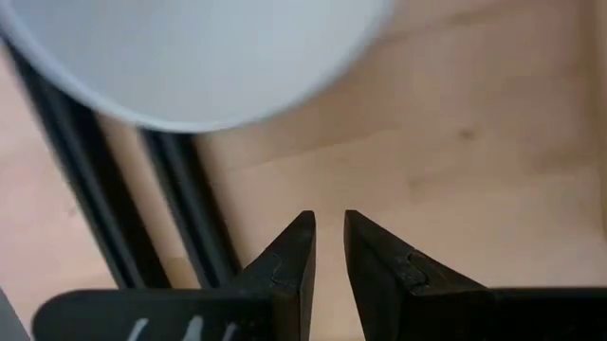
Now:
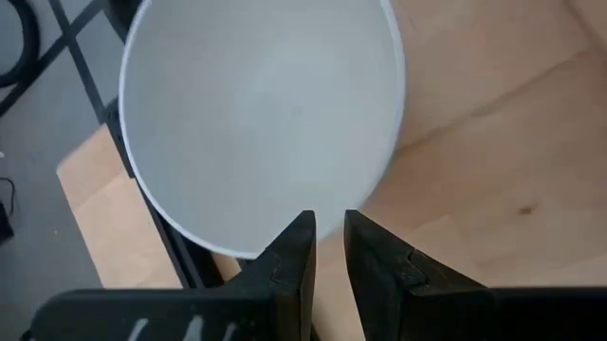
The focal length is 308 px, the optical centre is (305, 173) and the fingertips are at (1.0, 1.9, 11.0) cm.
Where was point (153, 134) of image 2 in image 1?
out of view
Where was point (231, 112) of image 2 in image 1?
out of view
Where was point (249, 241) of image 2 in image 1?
[178, 116]
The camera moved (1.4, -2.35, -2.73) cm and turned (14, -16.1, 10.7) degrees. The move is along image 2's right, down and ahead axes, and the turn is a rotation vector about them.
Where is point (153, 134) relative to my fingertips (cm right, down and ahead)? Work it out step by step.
Same point in image 1: out of view, so can't triangulate
Depth by eye ≈ 17.6 cm
Right of the camera = (x - centre x) × depth / focal length = (153 - 305) × 17.6 / 308 = -8.7 cm
Down from the camera = (y - centre y) × depth / focal length = (134 - 173) × 17.6 / 308 = -2.2 cm
Offset = (right, down, depth) - fingertips = (-8.7, -2.2, 17.6) - (1.0, 1.9, 11.0) = (-9.7, -4.1, 6.6) cm
Would the fingertips close on that exact spot? no
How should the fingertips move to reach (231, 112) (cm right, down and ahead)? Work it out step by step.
Same point in image 1: out of view, so can't triangulate
Depth by eye ≈ 20.0 cm
Right of the camera = (x - centre x) × depth / focal length = (231 - 305) × 20.0 / 308 = -4.8 cm
Down from the camera = (y - centre y) × depth / focal length = (112 - 173) × 20.0 / 308 = -4.0 cm
Offset = (right, down, depth) - fingertips = (-4.8, -4.0, 20.0) - (1.0, 1.9, 11.0) = (-5.8, -5.9, 9.0) cm
Would the fingertips close on that exact spot? no
